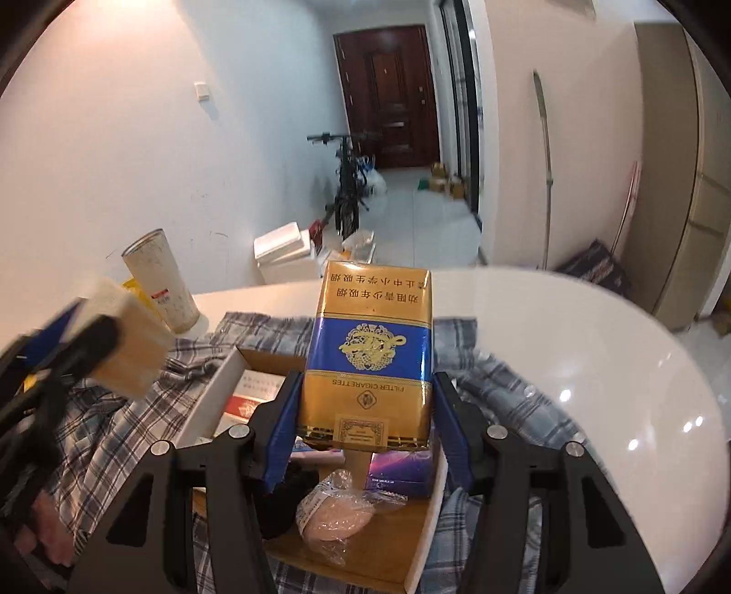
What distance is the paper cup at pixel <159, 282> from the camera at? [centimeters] About 34 centimeters.
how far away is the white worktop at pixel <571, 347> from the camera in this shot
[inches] About 11 inches.
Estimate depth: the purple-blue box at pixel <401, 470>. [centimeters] About 19 centimeters.
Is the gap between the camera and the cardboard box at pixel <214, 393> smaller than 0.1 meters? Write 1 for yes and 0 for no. 0
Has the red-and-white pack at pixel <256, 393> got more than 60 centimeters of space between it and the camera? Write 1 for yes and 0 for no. 0
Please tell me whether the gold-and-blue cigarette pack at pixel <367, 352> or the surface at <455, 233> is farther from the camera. The surface at <455, 233>.
